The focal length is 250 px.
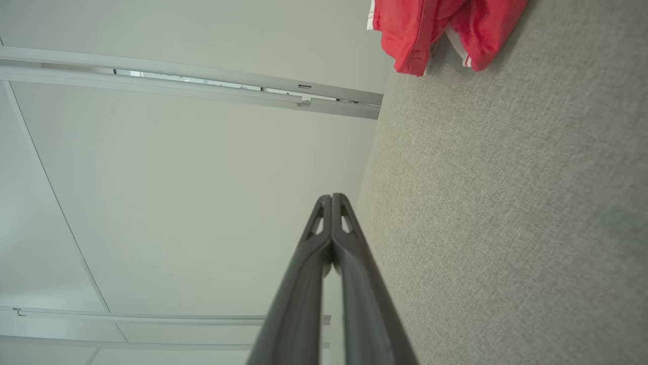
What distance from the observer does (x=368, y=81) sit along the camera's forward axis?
68.5 centimetres

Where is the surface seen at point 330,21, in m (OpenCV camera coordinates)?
(0.015, -0.393, 0.607)

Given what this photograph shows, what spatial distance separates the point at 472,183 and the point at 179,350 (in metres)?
1.581

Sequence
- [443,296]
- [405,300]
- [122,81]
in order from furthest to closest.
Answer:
[122,81], [405,300], [443,296]

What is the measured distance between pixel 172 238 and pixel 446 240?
3.157ft

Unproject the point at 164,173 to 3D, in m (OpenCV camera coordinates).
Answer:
(-0.495, -0.026, 0.765)

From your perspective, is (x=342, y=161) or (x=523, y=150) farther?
(x=342, y=161)

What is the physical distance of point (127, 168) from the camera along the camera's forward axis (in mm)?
747

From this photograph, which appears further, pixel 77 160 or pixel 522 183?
pixel 77 160

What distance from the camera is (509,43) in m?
0.159

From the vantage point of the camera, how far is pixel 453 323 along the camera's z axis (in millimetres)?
190

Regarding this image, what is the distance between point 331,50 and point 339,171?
1.148ft

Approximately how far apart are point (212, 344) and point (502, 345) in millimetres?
1461

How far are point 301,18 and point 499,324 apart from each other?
0.682 metres

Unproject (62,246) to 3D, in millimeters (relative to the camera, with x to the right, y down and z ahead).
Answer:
(-955, 236, 862)

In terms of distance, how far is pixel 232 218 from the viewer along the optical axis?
0.874m

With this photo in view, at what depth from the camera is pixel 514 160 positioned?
15.1 centimetres

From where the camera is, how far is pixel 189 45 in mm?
613

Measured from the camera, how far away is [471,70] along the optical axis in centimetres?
19.1

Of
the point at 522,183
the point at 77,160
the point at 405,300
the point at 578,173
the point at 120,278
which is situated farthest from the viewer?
the point at 120,278

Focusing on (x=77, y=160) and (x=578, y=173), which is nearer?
(x=578, y=173)

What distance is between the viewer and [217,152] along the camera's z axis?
29.55 inches

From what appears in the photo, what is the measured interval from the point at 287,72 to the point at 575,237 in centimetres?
66.8
